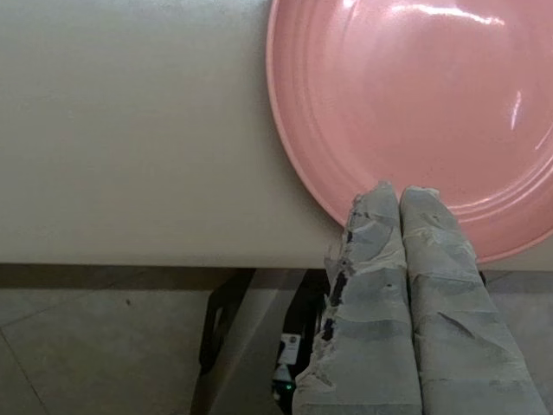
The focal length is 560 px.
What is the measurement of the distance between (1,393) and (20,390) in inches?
1.44

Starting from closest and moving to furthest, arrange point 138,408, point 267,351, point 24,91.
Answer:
point 24,91
point 267,351
point 138,408

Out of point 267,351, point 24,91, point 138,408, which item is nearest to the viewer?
point 24,91

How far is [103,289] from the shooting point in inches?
47.10

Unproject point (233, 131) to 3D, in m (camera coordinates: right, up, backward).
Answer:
(-0.020, 0.037, -0.285)

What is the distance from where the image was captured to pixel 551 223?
0.285 m

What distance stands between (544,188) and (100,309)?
3.487 feet

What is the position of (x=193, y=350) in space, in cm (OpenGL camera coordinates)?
(-17.8, -31.3, -124.2)

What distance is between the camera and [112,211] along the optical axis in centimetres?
28.6

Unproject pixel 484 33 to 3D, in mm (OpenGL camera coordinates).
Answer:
(109, 92, -289)

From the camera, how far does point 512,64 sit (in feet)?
0.961

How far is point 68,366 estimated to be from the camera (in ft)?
4.001

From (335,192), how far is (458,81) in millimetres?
91

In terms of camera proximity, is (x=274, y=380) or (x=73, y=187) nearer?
(x=73, y=187)

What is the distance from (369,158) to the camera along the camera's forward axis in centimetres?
29.1

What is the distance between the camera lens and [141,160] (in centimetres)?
28.3

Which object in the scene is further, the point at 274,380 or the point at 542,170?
the point at 274,380

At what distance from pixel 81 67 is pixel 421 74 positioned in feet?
0.538

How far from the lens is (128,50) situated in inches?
10.77

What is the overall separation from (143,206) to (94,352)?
102.9 cm

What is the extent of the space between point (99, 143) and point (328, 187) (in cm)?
11.0

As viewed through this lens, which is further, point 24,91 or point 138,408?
point 138,408

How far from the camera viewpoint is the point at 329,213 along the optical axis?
272 millimetres
